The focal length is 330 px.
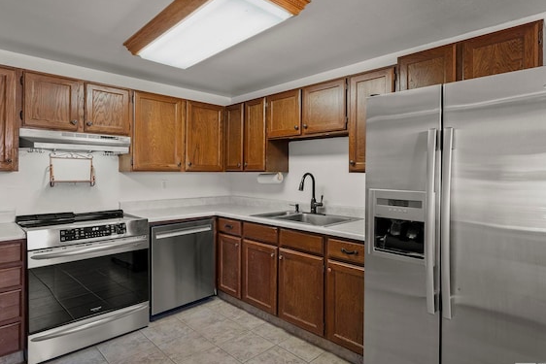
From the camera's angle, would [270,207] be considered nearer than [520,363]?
No

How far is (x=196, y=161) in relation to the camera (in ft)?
12.3

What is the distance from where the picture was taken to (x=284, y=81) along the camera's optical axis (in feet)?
12.1

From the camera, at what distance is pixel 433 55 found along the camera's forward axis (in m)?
2.31

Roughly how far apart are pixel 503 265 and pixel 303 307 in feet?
5.12

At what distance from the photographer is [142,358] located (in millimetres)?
2444

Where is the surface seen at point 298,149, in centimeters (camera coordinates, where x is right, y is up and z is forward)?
(28, 36, 363)

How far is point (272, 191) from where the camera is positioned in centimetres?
395

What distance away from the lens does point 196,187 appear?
4179mm

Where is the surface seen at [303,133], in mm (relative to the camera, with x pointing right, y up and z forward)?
(295, 475, 3181)

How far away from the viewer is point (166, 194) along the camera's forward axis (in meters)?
3.87

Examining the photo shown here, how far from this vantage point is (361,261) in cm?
231

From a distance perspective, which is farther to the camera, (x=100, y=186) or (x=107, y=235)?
(x=100, y=186)

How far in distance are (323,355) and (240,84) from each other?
9.58ft

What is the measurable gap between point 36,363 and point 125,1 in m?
2.57

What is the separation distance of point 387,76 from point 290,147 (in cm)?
140

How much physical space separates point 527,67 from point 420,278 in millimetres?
1395

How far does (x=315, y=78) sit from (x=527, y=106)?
7.36 feet

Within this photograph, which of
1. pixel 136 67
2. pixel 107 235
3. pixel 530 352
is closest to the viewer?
pixel 530 352

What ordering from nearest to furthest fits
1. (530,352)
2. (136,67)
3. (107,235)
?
(530,352) → (107,235) → (136,67)

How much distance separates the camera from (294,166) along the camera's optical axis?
368cm

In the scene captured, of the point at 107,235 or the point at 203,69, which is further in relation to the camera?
the point at 203,69

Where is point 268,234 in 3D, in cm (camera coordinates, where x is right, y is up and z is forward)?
(-4, -47, 298)
